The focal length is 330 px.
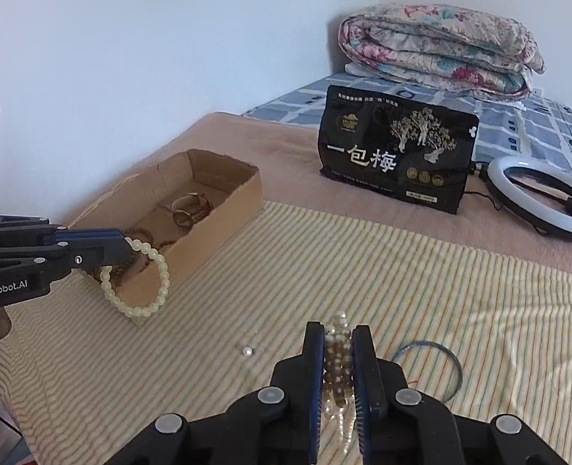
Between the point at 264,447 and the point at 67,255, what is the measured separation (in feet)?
0.53

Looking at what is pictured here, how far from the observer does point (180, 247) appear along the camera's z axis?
1.131 ft

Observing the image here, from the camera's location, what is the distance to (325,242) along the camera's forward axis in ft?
1.34

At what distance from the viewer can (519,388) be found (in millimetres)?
224

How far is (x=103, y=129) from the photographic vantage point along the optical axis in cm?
56.7

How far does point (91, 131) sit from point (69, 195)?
129 mm

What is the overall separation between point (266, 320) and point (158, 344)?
12.0cm

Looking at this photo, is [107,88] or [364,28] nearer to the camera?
[107,88]

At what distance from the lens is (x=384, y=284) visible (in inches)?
13.70

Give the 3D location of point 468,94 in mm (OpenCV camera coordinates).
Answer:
(623, -499, 953)

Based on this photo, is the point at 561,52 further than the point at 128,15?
Yes

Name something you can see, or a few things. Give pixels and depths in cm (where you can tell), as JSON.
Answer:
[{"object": "loose pearl", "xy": [248, 349], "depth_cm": 30.1}, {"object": "pale bracelet", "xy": [136, 279]}]

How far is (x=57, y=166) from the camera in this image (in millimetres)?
506

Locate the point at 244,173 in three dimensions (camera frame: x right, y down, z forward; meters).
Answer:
(-0.061, -0.084, 0.467)

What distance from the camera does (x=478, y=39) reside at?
31.37 inches

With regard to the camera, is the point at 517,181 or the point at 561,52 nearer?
the point at 517,181

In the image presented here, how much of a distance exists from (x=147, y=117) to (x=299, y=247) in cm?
48.5

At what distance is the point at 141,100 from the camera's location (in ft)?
2.03
